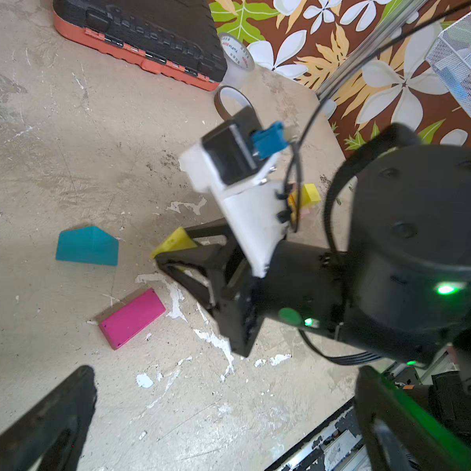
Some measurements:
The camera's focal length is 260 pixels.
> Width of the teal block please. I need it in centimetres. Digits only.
3.5
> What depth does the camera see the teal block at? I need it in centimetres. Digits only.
26.7
